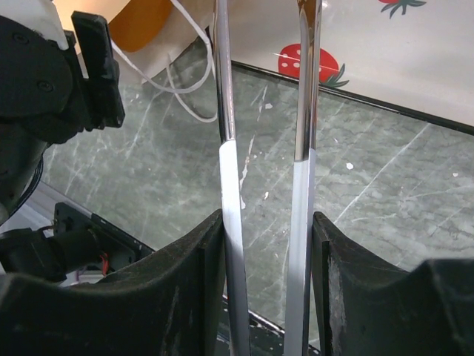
Find: distance between gripper tips and the strawberry-print tray near (471,64). Measure in meters. Answer: about 0.236 meters
